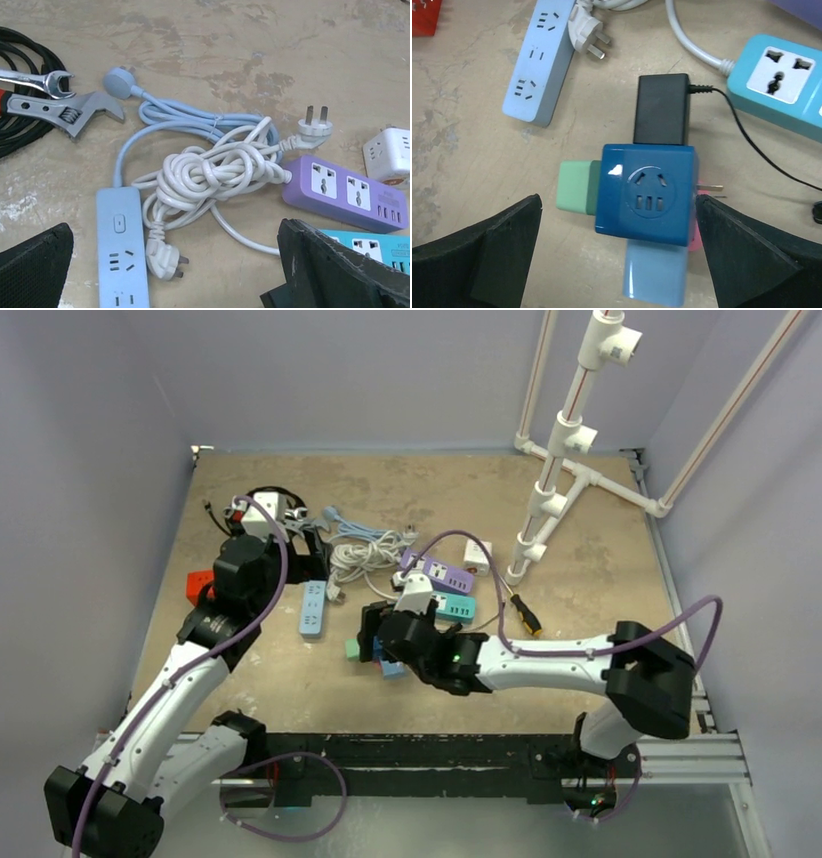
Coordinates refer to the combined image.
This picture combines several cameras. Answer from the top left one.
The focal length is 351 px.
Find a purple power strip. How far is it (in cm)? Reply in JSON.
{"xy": [346, 192], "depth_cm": 38.1}
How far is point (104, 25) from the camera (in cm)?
46.7
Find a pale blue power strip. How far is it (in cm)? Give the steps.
Pixel: (124, 295)
Endpoints: (98, 275), (146, 273)
Size in the image = sqrt((146 - 98)**2 + (275 - 273)**2) = 48 px
Physical size ~ 4.4 cm
Depth = focal length * physical size / size in the image = 351 * 4.4 / 48 = 32.2 cm
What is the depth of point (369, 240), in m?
0.384
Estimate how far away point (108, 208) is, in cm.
34.2
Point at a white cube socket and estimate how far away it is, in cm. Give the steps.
Pixel: (400, 152)
Endpoints: (391, 127), (403, 183)
Size in the image = sqrt((403 - 391)**2 + (183 - 127)**2) = 57 px
Physical size ~ 7.1 cm
Depth = focal length * physical size / size in the image = 351 * 7.1 / 57 = 43.7 cm
